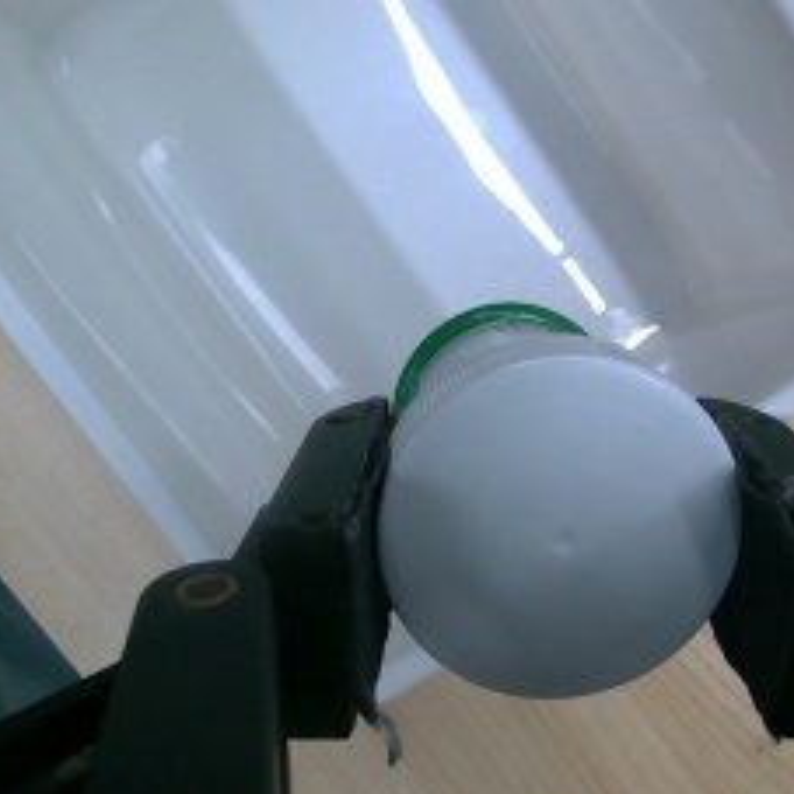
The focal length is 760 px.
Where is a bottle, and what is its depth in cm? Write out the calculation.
Pixel: (547, 533)
Opposite edges: (387, 481), (739, 540)
Size in the image = √((739 - 387)² + (540 - 481)²) = 357 px
Physical size ≈ 4.1 cm
Distance = focal length · physical size / size in the image = 760 · 4.1 / 357 = 8.7 cm
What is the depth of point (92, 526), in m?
0.293
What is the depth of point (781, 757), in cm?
31.2
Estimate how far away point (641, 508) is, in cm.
8.5
